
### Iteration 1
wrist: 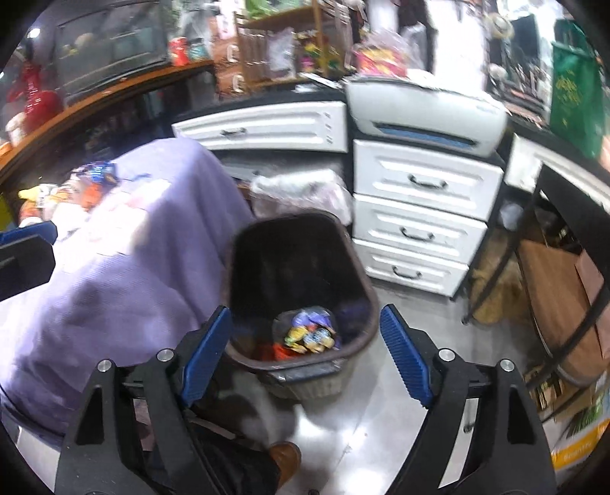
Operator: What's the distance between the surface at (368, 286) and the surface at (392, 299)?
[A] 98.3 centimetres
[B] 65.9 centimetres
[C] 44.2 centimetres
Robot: B
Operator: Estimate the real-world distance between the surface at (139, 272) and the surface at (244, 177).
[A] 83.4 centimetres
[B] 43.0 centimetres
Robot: A
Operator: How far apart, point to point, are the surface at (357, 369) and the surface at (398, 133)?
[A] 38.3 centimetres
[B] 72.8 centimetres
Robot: B

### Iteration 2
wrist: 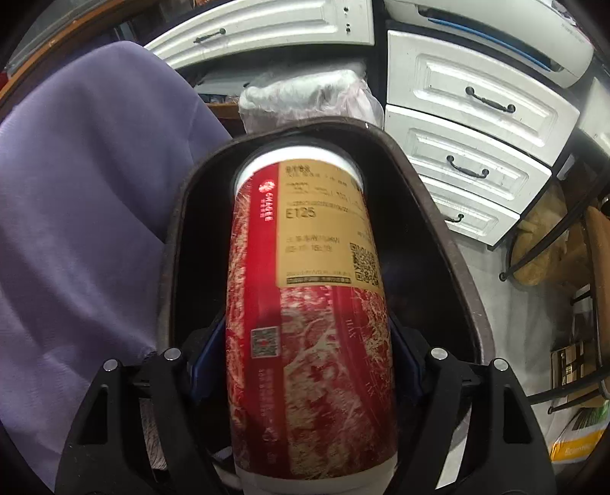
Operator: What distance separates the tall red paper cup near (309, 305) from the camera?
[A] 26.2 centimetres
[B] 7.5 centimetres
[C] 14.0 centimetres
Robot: B
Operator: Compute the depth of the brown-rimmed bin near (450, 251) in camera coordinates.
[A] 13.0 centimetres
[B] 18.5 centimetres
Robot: A
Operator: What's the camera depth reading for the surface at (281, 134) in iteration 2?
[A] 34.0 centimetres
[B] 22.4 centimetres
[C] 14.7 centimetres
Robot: B
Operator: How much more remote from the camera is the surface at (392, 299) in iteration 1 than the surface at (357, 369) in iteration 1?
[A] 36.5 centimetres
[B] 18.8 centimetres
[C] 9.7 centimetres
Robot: B

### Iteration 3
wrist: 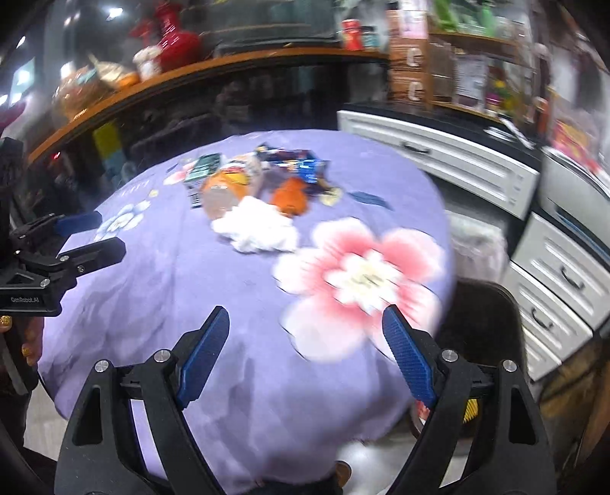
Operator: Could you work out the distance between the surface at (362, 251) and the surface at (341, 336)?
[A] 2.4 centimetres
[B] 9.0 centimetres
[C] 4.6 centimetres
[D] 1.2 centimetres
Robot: B
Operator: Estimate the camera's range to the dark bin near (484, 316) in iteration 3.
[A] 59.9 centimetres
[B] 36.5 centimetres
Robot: B

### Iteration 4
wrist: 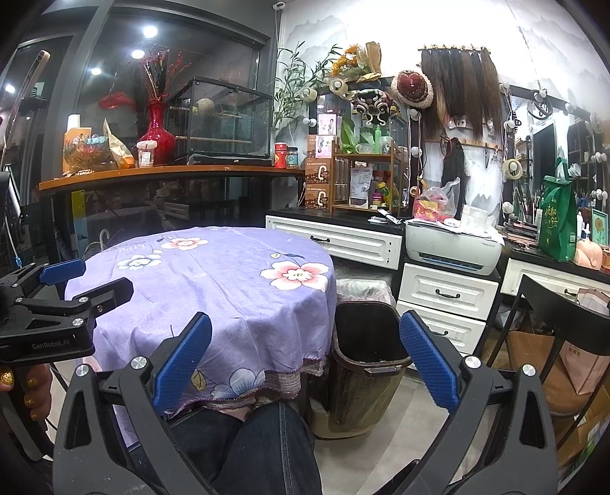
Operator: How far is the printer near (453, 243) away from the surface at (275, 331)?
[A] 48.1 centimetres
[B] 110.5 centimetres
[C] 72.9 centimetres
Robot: C
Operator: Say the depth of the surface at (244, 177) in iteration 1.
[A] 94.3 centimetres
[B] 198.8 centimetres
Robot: A
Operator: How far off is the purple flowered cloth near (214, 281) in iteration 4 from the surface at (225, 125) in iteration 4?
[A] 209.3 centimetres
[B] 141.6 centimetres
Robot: B
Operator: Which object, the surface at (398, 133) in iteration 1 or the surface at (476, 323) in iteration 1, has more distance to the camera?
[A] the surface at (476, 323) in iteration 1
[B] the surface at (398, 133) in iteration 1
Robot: A
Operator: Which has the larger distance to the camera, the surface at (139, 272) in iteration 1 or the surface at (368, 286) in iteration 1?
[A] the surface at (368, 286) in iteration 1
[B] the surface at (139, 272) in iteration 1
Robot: A
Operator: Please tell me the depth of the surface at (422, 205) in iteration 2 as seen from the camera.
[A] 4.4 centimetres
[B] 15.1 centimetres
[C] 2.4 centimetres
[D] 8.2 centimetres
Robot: B
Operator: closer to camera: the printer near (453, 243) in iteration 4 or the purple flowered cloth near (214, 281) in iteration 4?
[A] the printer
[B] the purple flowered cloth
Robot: B
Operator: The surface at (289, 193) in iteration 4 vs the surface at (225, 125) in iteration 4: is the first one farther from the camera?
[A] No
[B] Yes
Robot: B
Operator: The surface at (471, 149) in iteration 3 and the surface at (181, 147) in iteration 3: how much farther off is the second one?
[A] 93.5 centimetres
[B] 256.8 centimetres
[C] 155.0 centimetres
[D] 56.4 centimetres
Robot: A
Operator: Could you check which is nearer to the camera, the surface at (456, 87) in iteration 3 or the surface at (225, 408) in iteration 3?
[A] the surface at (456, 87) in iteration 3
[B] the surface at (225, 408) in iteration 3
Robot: B
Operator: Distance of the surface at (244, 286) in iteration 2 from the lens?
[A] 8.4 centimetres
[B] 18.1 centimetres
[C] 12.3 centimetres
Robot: A
